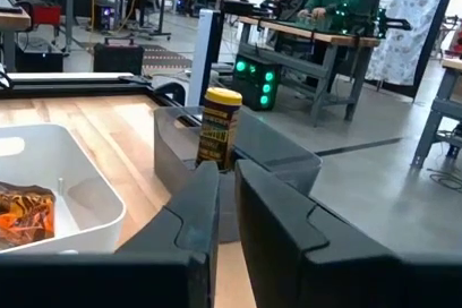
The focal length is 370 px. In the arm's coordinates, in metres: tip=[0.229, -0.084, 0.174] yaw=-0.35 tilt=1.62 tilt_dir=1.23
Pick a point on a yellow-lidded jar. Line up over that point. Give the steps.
Yellow-lidded jar: at (223, 100)
Spot straight below the gripper: below the image
Offset right in the image ~ 0.051 m
Offset up in the image ~ 0.385 m
Image right, in the arm's axes = (cos(yaw), sin(yaw)) = (cos(-0.35), sin(-0.35)) = (0.939, -0.343)
Image up, in the arm's axes = (-sin(yaw), cos(yaw)) = (0.343, 0.939)
Move = offset right * image right + offset up * image up = 0.051 * (0.939, -0.343) + 0.385 * (0.343, 0.939) = (0.180, 0.344) m
Goal = tip + move = (0.229, -0.084) + (0.180, 0.344) = (0.409, 0.260) m
Length of the move = sqrt(0.180**2 + 0.344**2) = 0.388 m
Lined up already (within 0.02 m)? 0.388 >= 0.02, so no
